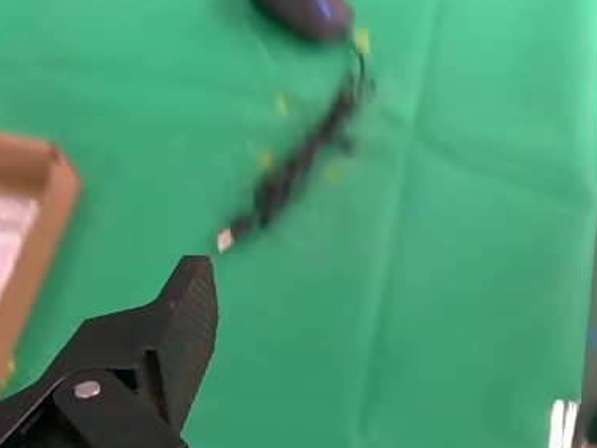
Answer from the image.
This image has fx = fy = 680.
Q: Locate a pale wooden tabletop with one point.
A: This image doesn't seem to have a pale wooden tabletop in it.
Q: Locate the box with one point.
A: (50, 190)
